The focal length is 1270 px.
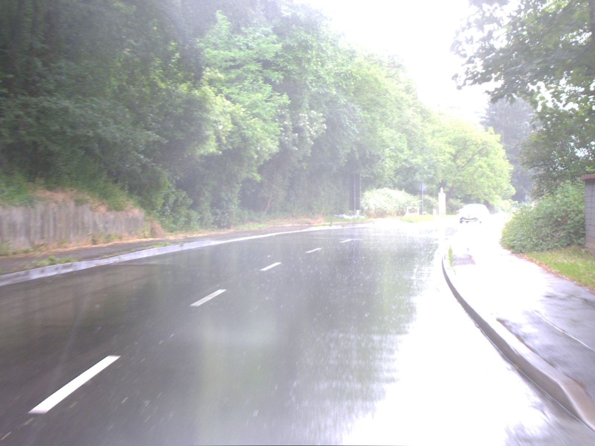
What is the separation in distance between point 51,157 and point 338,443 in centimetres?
2613

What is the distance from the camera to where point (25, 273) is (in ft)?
73.3

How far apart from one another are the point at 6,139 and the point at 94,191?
3576 mm

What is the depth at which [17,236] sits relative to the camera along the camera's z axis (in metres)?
28.1

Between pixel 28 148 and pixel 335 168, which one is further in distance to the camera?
pixel 335 168

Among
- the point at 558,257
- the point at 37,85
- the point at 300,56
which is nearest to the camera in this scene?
the point at 558,257

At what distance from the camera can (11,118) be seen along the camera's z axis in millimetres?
33245

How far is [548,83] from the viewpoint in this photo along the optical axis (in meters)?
18.4

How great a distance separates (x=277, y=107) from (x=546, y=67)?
37.3m

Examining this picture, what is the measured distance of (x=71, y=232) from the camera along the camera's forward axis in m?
32.1

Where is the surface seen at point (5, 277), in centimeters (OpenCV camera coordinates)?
(-483, 90, 2102)

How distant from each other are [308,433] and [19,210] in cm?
2094

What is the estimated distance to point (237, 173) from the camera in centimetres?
5380

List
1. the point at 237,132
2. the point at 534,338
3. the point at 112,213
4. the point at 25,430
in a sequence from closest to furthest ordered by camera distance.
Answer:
the point at 25,430 → the point at 534,338 → the point at 112,213 → the point at 237,132

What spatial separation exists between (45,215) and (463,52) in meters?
15.6

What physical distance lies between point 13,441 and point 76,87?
25977mm

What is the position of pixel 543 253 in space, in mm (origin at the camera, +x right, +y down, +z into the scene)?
(5572, 679, 28857)

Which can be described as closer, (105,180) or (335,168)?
(105,180)

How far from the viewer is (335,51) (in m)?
63.3

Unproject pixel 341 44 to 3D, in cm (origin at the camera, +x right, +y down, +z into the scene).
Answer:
(217, -885, 6343)

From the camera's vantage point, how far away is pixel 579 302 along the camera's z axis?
661 inches

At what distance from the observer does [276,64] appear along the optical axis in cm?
6313

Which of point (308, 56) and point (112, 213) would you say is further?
point (308, 56)
